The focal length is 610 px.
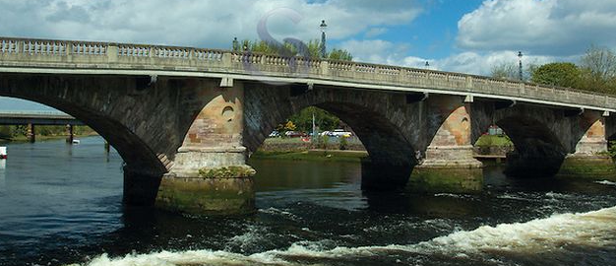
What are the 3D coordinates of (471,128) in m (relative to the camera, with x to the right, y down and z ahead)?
(10.36, -0.28, 39.06)

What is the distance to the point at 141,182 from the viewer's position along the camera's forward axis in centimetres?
2778

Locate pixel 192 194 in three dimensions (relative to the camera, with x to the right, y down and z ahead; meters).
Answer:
(-4.78, 2.54, 24.84)

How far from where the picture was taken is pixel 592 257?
19562 mm

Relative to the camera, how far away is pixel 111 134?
85.2 ft

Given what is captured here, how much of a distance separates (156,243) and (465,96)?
73.0 ft

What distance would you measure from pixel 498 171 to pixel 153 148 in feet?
127

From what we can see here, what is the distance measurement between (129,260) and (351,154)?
172 ft

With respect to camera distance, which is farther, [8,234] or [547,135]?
[547,135]

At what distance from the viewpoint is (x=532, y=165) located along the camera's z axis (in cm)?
5050

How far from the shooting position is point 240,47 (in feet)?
244

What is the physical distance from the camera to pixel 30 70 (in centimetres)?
1961

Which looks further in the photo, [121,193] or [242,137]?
[121,193]

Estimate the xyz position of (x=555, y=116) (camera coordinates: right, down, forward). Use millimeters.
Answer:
(18573, -1217, 46662)

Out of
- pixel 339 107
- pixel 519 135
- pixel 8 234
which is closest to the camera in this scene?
pixel 8 234

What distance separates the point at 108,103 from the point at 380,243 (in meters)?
11.6

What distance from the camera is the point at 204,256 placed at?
60.8 feet

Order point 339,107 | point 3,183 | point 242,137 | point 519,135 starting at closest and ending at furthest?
1. point 242,137
2. point 339,107
3. point 3,183
4. point 519,135

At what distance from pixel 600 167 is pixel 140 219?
3719 centimetres

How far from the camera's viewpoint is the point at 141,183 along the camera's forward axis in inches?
1094

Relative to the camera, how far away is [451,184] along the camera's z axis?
35585 millimetres

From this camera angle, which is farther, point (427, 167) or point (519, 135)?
point (519, 135)

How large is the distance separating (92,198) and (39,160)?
42.0m
